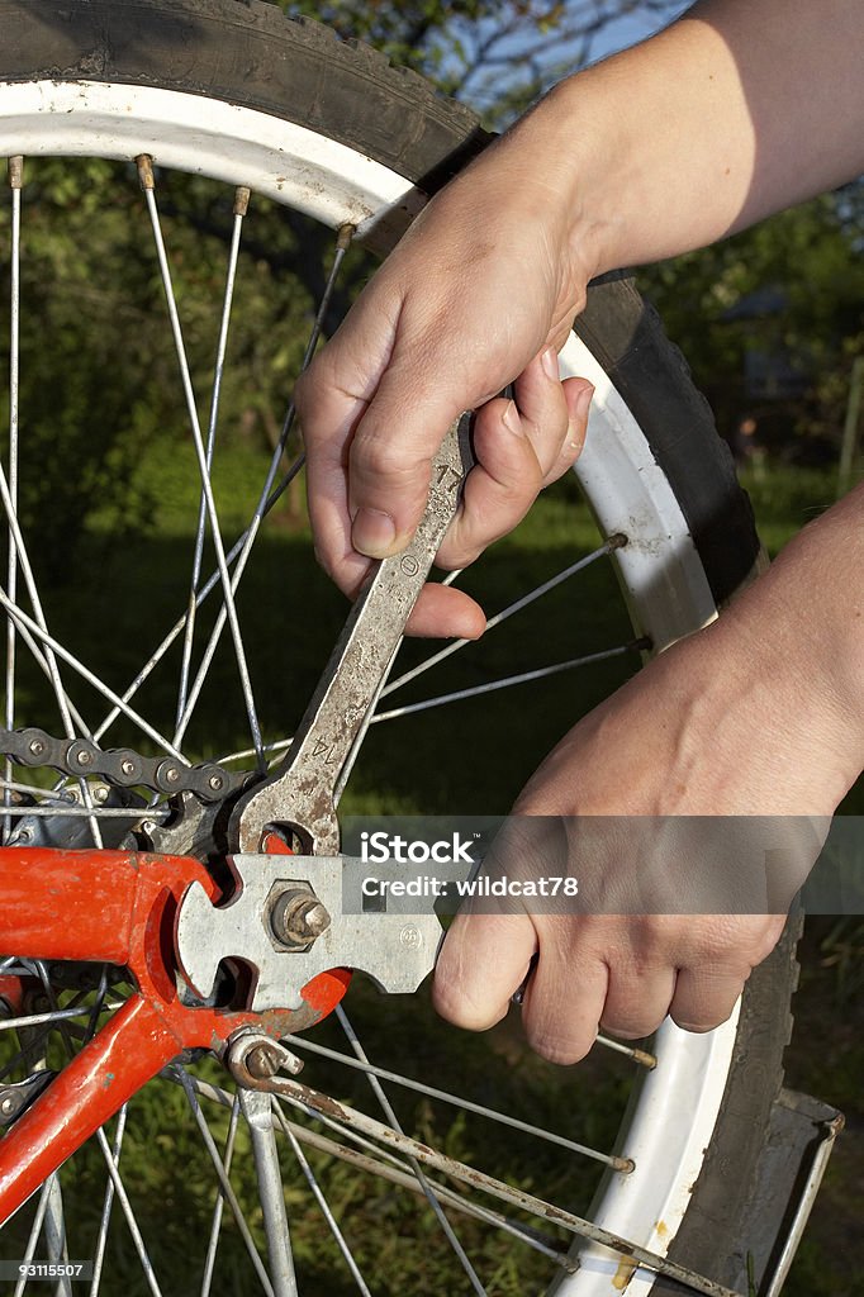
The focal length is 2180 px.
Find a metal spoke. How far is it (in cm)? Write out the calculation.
Location: (200, 450)
Edge pixels: (143, 155), (262, 766)
Size in the image = sqrt((262 - 143)^2 + (766 - 155)^2) = 622 px
Real size ≈ 18.4 cm
Distance = focal length * real size / size in the image = 2180 * 18.4 / 622 = 64.5 cm
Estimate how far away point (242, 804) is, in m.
0.593
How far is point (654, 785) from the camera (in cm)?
56.5
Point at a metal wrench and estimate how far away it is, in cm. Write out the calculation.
Location: (356, 674)
Edge pixels: (251, 854), (469, 418)
Size in the image = sqrt((469 - 251)^2 + (854 - 418)^2) = 487 px
Real size ≈ 13.6 cm
Distance = focal length * real size / size in the image = 2180 * 13.6 / 487 = 60.9 cm
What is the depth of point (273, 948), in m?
0.589
